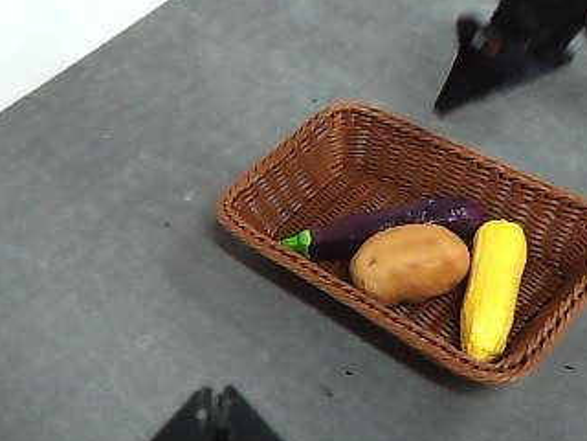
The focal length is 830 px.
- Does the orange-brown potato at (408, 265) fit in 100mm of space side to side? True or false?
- True.
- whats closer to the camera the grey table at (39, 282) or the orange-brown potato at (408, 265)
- Going with the orange-brown potato.
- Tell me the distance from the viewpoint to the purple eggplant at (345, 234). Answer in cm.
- The camera is 70.7cm from the purple eggplant at (345, 234).
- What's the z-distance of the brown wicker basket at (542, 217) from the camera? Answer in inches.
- About 27.2in.
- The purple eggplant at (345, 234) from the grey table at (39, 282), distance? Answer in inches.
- 11.1in or so.
